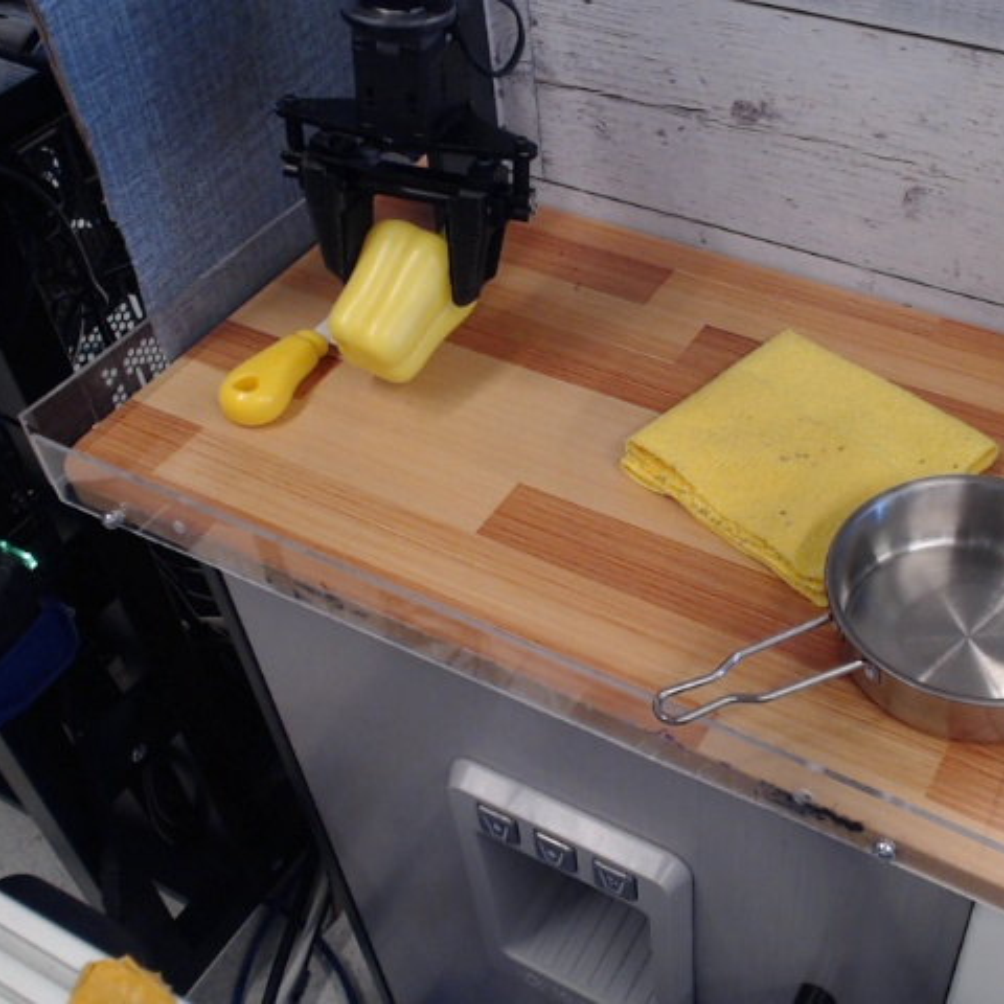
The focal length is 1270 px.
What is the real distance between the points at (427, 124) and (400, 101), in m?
0.012
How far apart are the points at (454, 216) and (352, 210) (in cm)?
5.4
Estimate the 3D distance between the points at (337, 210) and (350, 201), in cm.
1.7
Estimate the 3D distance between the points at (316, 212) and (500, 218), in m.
0.072
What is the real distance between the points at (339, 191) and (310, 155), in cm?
1.7
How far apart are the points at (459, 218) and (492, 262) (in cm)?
3.8
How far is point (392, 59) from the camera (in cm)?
45.8
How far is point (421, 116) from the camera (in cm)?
46.9
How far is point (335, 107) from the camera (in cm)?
49.3
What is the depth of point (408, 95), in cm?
46.5
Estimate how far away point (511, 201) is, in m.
0.489
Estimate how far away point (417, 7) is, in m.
0.445
